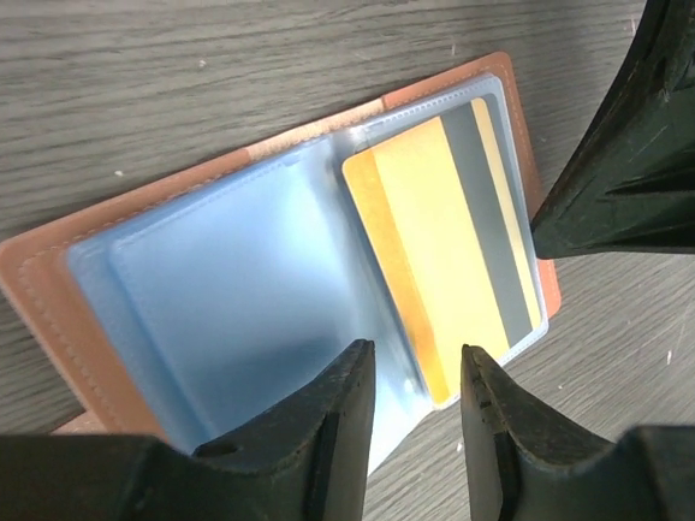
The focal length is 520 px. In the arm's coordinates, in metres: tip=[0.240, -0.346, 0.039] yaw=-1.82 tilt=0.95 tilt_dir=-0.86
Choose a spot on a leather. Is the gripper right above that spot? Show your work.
Leather: pixel (29, 270)
Spot straight below the gripper: (389, 345)
Gap right in the picture ≈ -0.087 m
Gap up in the picture ≈ 0.028 m
Picture right, in the arm's axes = (cos(yaw), sin(yaw)) = (cos(-1.82), sin(-1.82)) = (-0.247, -0.969)
Picture up, in the arm's axes = (-sin(yaw), cos(yaw)) = (0.969, -0.247)
Move = gap right × picture right + gap up × picture up = -0.087 × (-0.247, -0.969) + 0.028 × (0.969, -0.247) = (0.049, 0.077) m
Goal = tip + move = (0.240, -0.346) + (0.049, 0.077) = (0.289, -0.269) m
Distance to move = √(0.049² + 0.077²) = 0.091 m
Lined up (within 0.02 m)? 0.091 ≥ 0.02, so no
